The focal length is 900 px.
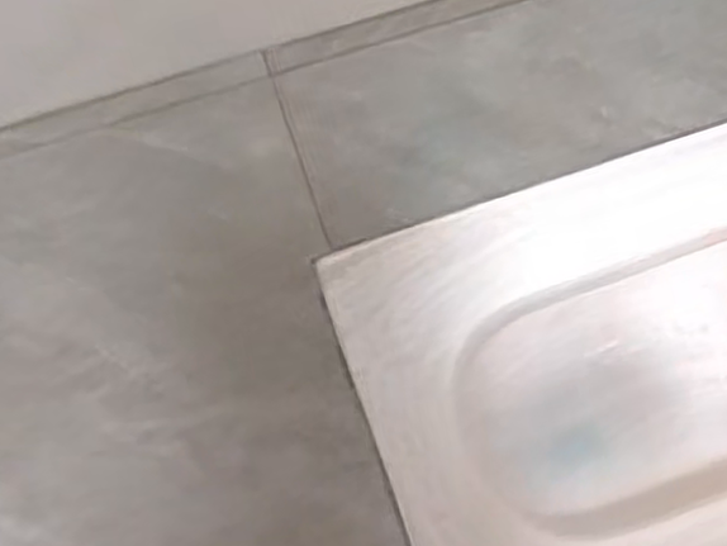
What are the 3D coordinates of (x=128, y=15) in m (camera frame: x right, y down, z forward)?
(-0.215, -0.237, 0.864)

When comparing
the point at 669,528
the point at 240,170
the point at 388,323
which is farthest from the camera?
the point at 240,170

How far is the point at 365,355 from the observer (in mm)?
757

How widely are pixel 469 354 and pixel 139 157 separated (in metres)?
0.368

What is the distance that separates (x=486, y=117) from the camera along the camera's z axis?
0.850m

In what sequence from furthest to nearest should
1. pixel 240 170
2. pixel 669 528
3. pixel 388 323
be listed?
pixel 240 170
pixel 388 323
pixel 669 528

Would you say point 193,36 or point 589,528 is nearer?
point 589,528

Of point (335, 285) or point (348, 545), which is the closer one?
point (348, 545)

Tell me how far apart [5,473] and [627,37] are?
687 mm

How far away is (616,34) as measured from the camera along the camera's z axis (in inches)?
34.64

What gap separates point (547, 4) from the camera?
914 mm

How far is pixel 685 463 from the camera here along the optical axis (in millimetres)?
807

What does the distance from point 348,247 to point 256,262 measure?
8.5 cm

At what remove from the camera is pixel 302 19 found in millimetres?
910

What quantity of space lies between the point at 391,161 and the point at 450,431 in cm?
26.1

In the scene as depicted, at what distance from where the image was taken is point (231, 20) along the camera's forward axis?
0.888 m

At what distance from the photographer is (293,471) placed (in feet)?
2.432

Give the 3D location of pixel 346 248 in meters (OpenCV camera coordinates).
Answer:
(-0.014, -0.021, 0.798)

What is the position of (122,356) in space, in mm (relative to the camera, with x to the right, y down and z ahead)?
(-206, 72, 794)

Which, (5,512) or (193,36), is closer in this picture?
(5,512)

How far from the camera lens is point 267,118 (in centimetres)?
87.3

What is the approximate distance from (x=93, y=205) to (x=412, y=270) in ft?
1.009

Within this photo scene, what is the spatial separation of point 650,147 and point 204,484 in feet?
1.616
